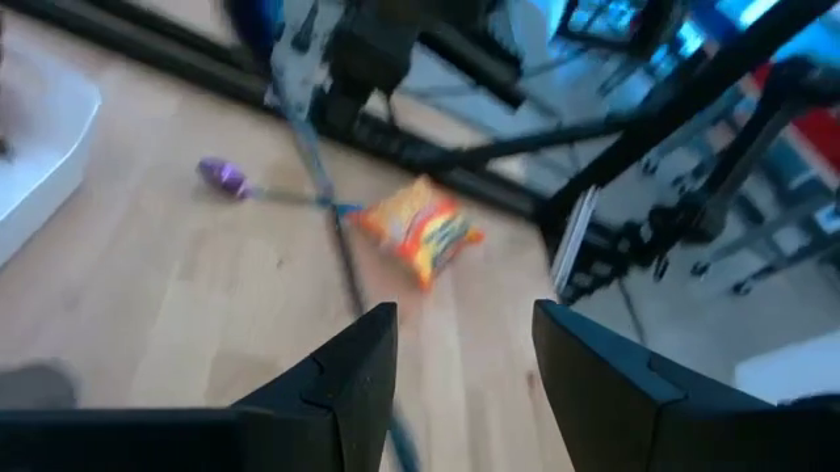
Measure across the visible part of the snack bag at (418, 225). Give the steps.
Physical size ≈ 9.8 cm
Edge pixels: (390, 197), (451, 258)
Size in the image = sqrt((451 - 390)^2 + (258 - 197)^2) = 86 px
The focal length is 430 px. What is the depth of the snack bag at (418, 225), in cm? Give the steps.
Depth = focal length * physical size / size in the image = 430 * 9.8 / 86 = 49.0 cm
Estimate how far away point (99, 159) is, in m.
0.353
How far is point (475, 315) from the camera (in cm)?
49.5
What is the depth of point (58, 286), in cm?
28.8
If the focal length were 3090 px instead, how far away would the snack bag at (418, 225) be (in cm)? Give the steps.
Depth = focal length * physical size / size in the image = 3090 * 9.8 / 86 = 352.1 cm
